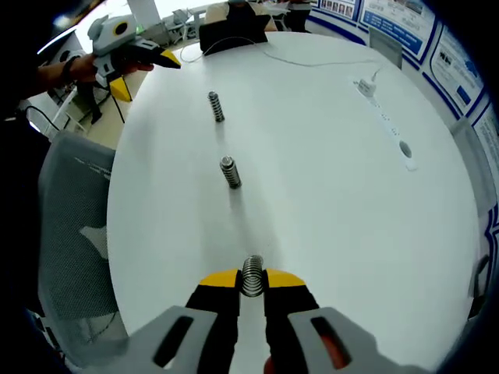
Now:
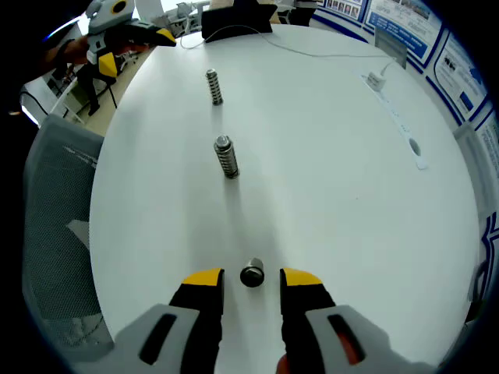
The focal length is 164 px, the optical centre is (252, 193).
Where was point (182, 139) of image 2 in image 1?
[190, 155]
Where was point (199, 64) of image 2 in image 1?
[200, 77]
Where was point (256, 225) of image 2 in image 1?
[259, 230]
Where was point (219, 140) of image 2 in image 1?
[224, 160]
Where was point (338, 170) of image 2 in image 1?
[332, 177]
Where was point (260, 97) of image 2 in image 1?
[259, 112]
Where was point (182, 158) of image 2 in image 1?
[190, 172]
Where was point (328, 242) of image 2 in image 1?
[323, 243]
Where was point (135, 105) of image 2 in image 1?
[143, 122]
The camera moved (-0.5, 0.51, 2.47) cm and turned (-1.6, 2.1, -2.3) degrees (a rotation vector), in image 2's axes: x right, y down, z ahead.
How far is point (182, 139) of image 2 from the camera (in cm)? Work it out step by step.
Same point in image 1: (190, 155)
Lens distortion: too large to triangulate
Depth by eye ≈ 19.4 cm
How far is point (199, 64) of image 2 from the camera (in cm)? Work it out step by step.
Same point in image 1: (200, 77)
Lens distortion: too large to triangulate
Depth by eye ≈ 26.6 cm
